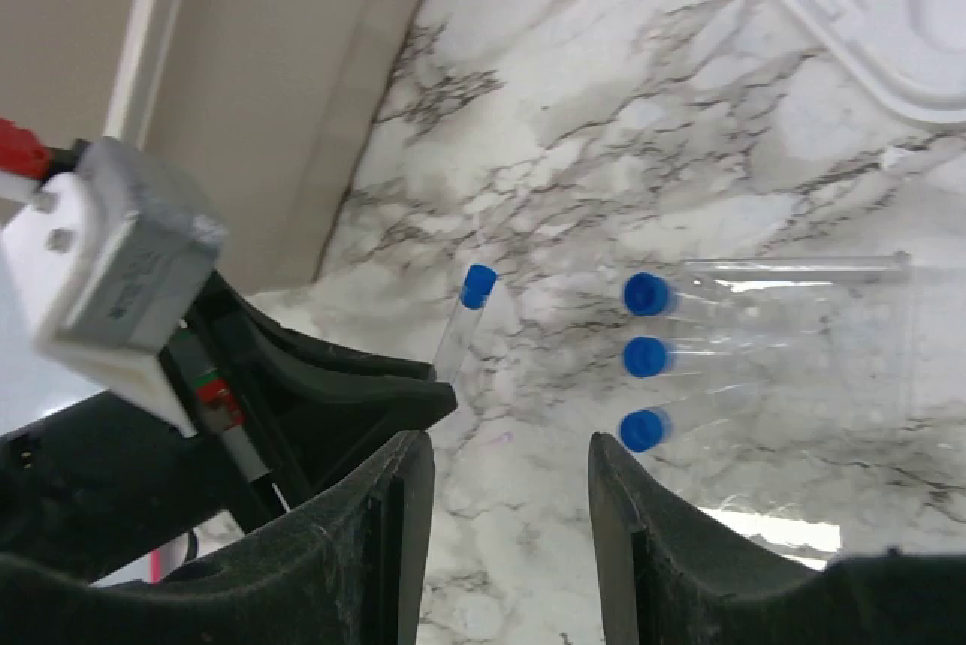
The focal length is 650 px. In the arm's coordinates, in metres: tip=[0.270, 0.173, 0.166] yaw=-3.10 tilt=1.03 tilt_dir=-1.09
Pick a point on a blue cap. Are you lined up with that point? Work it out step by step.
Blue cap: pixel (648, 292)
Where the gripper would land, going straight down: (731, 408)
Gap right in the image ≈ 0.006 m (measured in the arm's xy plane; from this camera angle, the point appears left of the landing spot)
Gap up in the image ≈ 0.040 m
Image right, in the arm's axes = (cos(yaw), sin(yaw)) = (cos(-3.10), sin(-3.10)) = (-0.999, -0.042)
Image up, in the arm's axes = (-sin(yaw), cos(yaw)) = (0.042, -0.999)
Move = gap right · image right + gap up · image up = 0.006 · (-0.999, -0.042) + 0.040 · (0.042, -0.999) = (-0.004, -0.040) m
Goal = tip + move = (0.270, 0.173) + (-0.004, -0.040) = (0.266, 0.133) m
Distance to move = √((-0.004)² + (-0.040)²) = 0.040 m
Lined up (within 0.02 m)? 0.040 ≥ 0.02, so no
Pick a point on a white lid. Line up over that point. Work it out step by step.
White lid: pixel (953, 59)
Where the gripper would land, going straight down: (731, 408)
Gap right in the image ≈ 0.082 m
Gap up in the image ≈ 0.117 m
Image right, in the arm's axes = (cos(yaw), sin(yaw)) = (cos(-3.10), sin(-3.10)) = (-0.999, -0.042)
Image up, in the arm's axes = (-sin(yaw), cos(yaw)) = (0.042, -0.999)
Move = gap right · image right + gap up · image up = 0.082 · (-0.999, -0.042) + 0.117 · (0.042, -0.999) = (-0.077, -0.120) m
Goal = tip + move = (0.270, 0.173) + (-0.077, -0.120) = (0.193, 0.053) m
Distance to move = √((-0.077)² + (-0.120)²) = 0.143 m
Lined up to begin with (within 0.02 m)? 0.143 ≥ 0.02, so no
